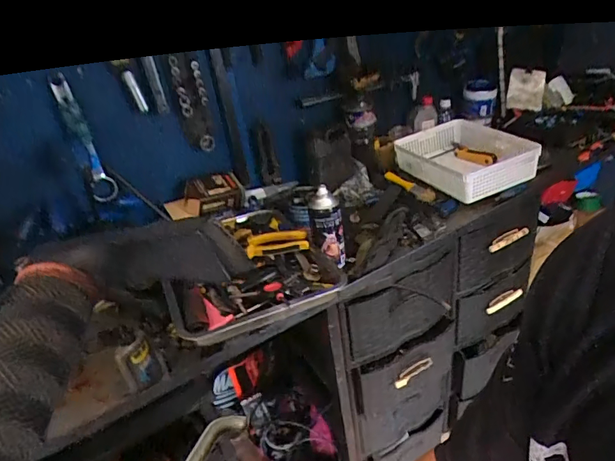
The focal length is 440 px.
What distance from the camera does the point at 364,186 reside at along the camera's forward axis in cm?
121.2

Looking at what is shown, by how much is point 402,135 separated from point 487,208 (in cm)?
38.5

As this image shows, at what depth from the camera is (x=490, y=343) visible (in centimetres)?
128.8

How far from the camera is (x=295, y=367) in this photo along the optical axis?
59.47 inches

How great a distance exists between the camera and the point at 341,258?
0.895 meters

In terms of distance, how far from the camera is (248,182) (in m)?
1.187

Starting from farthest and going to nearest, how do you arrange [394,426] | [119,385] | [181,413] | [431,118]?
1. [431,118]
2. [394,426]
3. [181,413]
4. [119,385]

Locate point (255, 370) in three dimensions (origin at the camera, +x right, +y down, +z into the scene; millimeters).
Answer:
(-173, 469, 1481)

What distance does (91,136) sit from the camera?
0.901m

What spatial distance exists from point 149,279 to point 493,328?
0.970 m

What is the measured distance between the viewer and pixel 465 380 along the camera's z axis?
131.6cm

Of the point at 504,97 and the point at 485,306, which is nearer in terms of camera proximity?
the point at 485,306

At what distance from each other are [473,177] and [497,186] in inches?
4.12

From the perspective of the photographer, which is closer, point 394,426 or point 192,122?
point 192,122

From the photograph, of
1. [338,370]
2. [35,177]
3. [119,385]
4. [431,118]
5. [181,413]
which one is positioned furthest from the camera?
[431,118]

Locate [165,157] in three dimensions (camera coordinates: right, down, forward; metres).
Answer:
(-0.322, -0.167, 1.024)

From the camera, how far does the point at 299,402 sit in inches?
59.30

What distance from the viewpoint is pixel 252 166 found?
113.7cm

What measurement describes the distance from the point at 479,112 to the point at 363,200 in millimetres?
550

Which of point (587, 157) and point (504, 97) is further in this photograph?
point (504, 97)

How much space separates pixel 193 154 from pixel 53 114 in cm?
29.5

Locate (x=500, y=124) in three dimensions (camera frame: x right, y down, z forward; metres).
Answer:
(0.637, -0.349, 1.414)

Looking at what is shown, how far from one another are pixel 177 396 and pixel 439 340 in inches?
25.87
